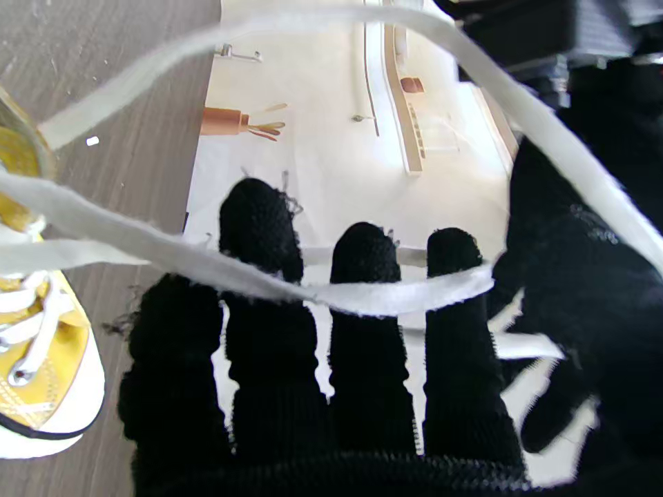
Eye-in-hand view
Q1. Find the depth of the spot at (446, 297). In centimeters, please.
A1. 9.7 centimeters

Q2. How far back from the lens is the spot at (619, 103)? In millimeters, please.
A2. 160 millimeters

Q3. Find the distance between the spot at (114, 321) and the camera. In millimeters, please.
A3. 330 millimeters

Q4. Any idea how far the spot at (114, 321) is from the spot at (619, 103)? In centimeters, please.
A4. 37.8 centimeters

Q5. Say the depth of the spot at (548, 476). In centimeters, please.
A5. 38.9 centimeters

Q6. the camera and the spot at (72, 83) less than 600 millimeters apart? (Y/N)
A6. Y

